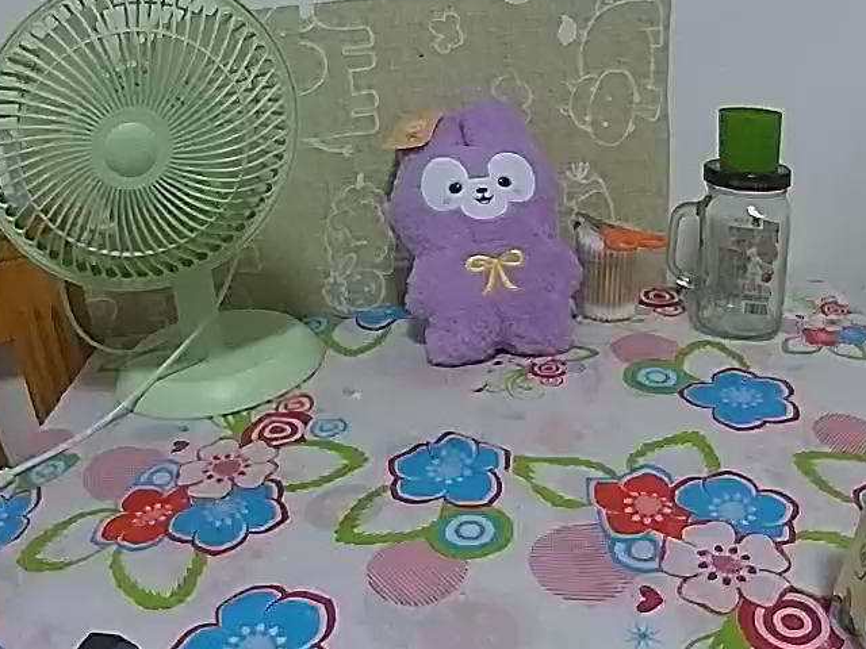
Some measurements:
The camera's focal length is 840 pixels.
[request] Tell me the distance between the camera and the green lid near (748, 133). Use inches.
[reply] About 24.0 inches
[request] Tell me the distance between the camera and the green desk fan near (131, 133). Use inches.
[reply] About 18.0 inches
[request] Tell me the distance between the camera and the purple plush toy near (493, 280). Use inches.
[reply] About 25.1 inches
